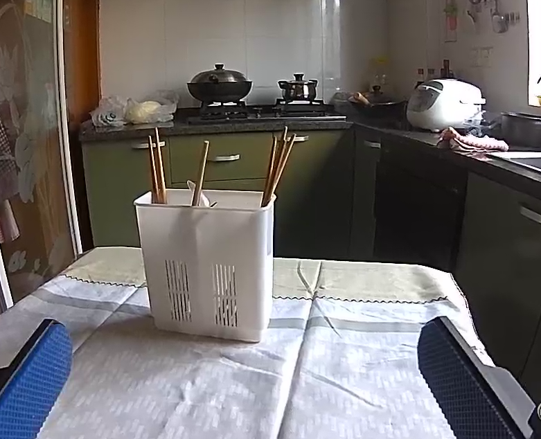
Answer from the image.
Q1. Depth of the surface at [402, 88] from the viewer? I need it in feet. Digits only.
A1. 7.5

Q2. The surface at [67, 172] closer than the surface at [145, 311]?
A2. no

Q3. How far away does the surface at [483, 36] sit from the point where this was shot? I need it in feet. Digits only.
A3. 5.5

Q4. Quick one: depth of the surface at [256, 84]? I need it in feet. Digits only.
A4. 7.7

Q5. What is the depth value of the surface at [181, 155]? I need it in feet. Digits only.
A5. 6.1

